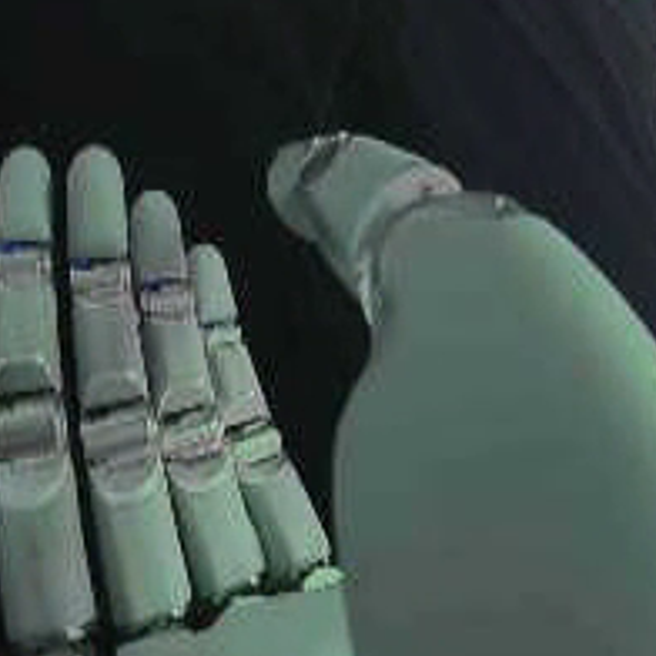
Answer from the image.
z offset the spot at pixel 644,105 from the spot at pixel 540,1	0.286 metres
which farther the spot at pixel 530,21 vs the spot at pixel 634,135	the spot at pixel 634,135
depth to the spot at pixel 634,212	1.106 metres
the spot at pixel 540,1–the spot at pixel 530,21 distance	0.092 metres
